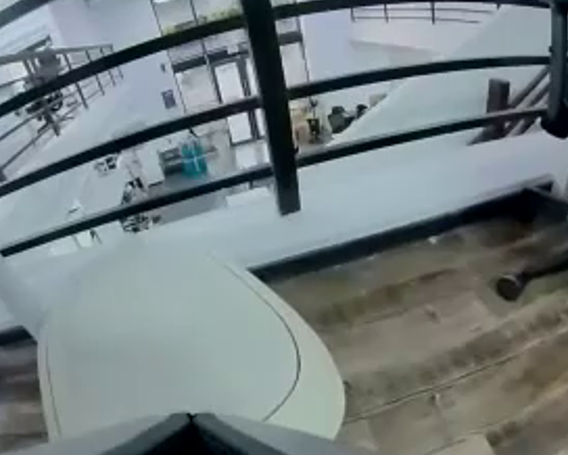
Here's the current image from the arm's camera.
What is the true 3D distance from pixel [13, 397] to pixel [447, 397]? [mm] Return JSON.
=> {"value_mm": 989}
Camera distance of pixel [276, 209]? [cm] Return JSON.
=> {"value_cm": 90.3}
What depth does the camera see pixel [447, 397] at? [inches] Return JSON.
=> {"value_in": 21.0}
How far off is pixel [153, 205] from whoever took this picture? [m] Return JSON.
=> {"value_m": 0.736}
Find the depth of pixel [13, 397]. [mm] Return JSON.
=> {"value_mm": 527}
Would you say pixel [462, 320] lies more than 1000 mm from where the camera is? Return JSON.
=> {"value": false}
